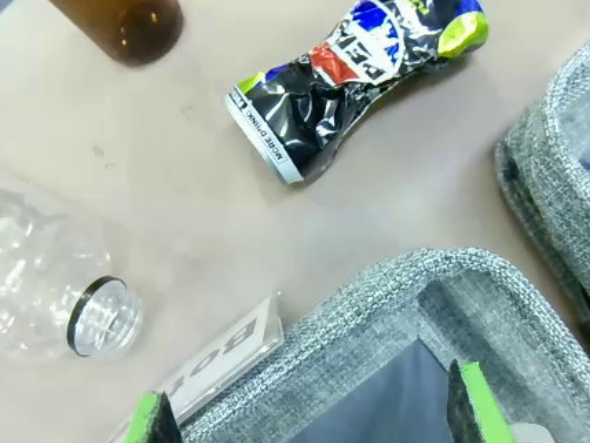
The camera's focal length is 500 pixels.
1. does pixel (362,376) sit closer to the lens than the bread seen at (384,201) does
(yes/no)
Not in the image
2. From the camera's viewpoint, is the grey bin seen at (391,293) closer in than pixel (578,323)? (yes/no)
Yes
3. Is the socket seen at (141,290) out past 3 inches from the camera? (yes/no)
Not in this picture
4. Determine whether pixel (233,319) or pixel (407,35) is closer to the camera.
Pixel (407,35)
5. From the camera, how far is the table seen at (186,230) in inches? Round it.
10 inches
